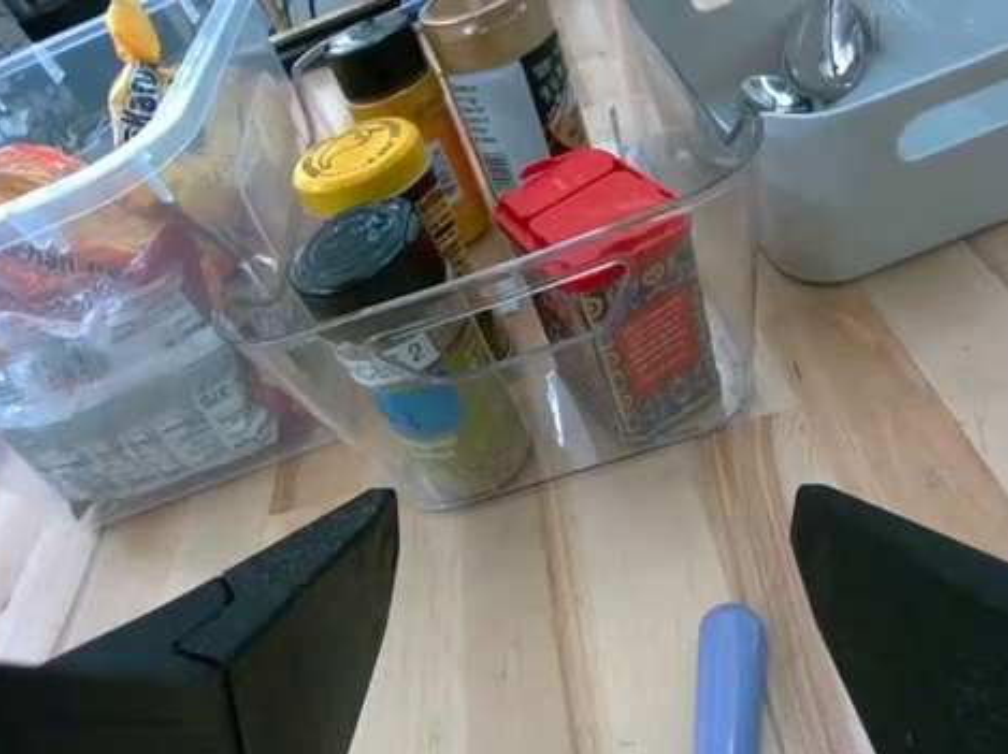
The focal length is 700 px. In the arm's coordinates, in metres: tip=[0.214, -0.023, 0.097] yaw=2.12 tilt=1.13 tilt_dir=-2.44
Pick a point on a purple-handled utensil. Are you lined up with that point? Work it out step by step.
Purple-handled utensil: at (731, 667)
Where the gripper would land if lowered vertically: (694, 731)
Error right in the image: about 0.012 m
Error up in the image: about 0.015 m
Image right, in the arm's axes = (cos(yaw), sin(yaw)) = (cos(2.12), sin(2.12)) = (-0.522, 0.853)
Image up, in the arm's axes = (-sin(yaw), cos(yaw)) = (-0.853, -0.522)
Move = error right * image right + error up * image up = 0.012 * (-0.522, 0.853) + 0.015 * (-0.853, -0.522) = (-0.019, 0.002) m
Target = tip + move = (0.214, -0.023) + (-0.019, 0.002) = (0.195, -0.021) m
Length of the move = sqrt((-0.019)^2 + 0.002^2) = 0.019 m
Lined up (within 0.02 m)? 0.019 < 0.02, so yes
